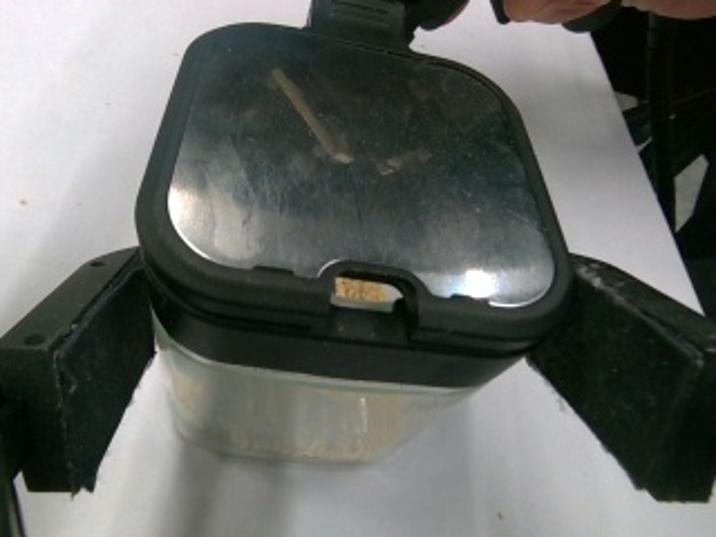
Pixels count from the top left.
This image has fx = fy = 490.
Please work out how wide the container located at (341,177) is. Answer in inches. approx. 2.6 in
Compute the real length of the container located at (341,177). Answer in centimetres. approx. 10.4 cm
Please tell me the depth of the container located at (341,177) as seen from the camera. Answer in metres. approx. 0.079 m
